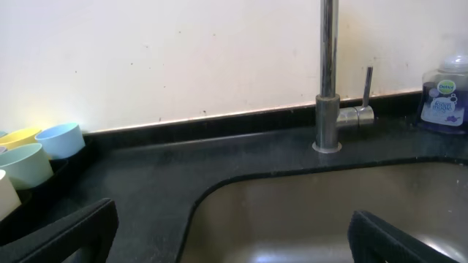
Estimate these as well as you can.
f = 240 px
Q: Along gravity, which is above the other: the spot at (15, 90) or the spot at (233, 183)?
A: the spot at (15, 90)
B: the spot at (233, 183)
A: A
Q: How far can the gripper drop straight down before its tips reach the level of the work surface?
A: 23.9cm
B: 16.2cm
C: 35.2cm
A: B
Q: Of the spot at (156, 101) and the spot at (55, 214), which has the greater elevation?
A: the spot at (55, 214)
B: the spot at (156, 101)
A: B
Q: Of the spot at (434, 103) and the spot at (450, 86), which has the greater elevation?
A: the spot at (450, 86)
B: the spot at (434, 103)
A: A
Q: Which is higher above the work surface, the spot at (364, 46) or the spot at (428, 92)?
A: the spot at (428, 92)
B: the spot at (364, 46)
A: B
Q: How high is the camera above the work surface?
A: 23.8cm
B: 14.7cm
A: A
